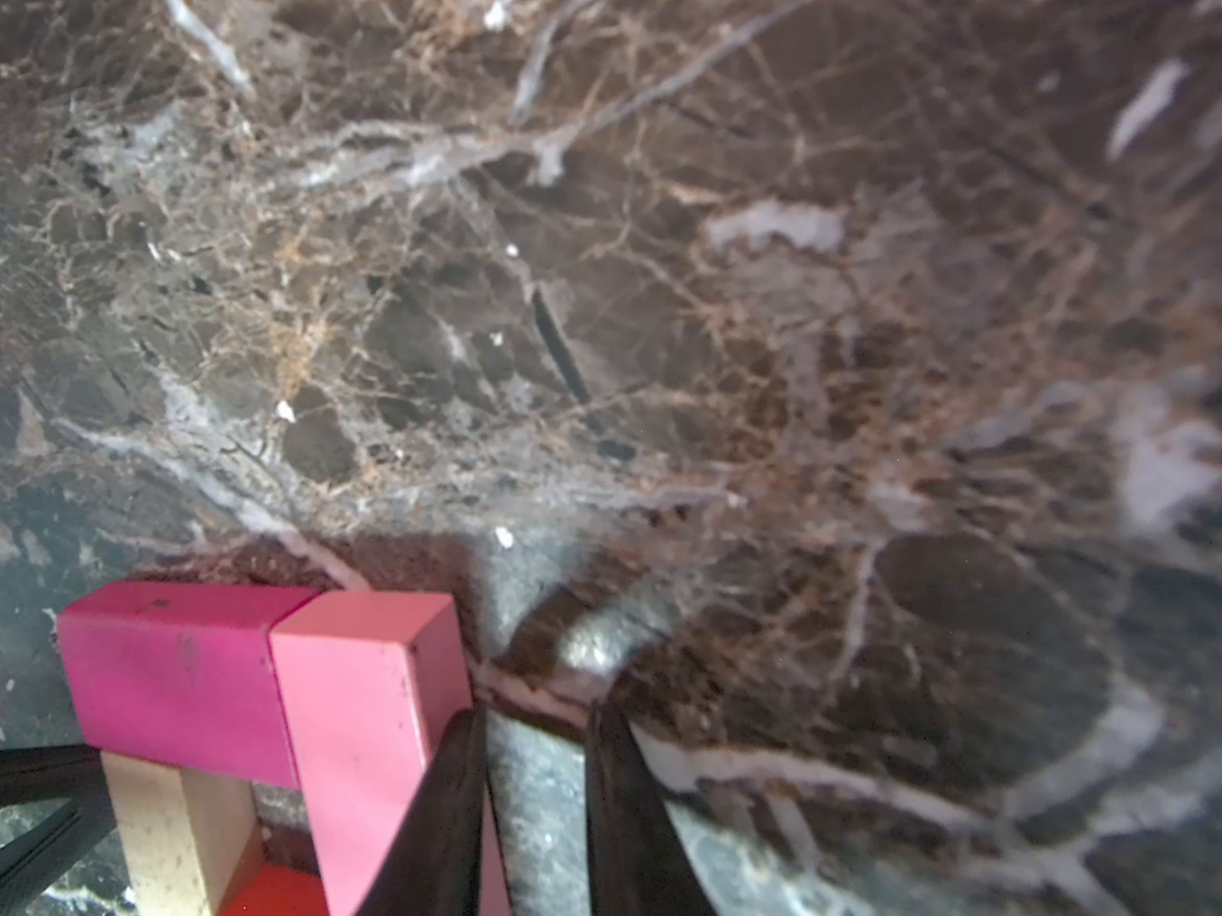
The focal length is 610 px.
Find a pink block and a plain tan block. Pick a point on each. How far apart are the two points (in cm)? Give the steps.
Pink block: at (366, 654), depth: about 9.3 cm
Plain tan block: at (186, 812), depth: about 12.0 cm
Gap in the image plane: about 5.8 cm
Depth gap = 12.0 - 9.3 = 2.7 cm
Distance = sqrt(gap in the image plane^2 + depth gap^2) = sqrt(5.8^2 + 2.7^2) = 6.4 cm
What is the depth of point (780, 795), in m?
0.09
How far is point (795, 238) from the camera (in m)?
0.07
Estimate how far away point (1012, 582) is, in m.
0.07
